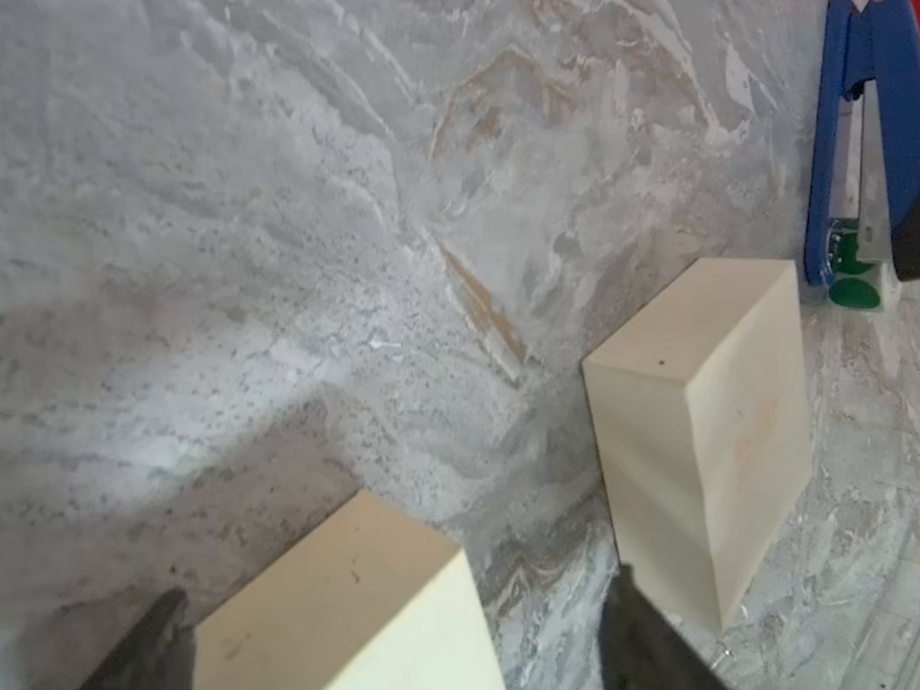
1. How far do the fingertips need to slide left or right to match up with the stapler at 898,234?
right 26 cm
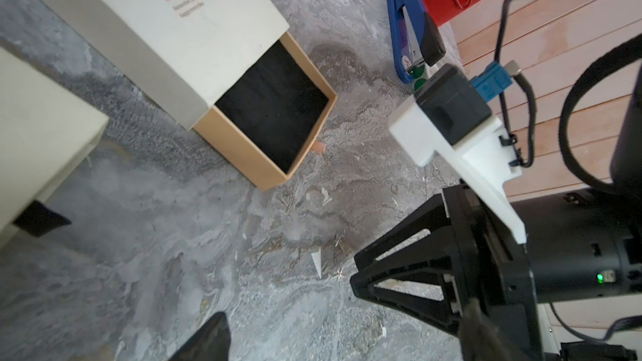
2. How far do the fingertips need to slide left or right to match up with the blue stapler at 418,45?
right 10 cm
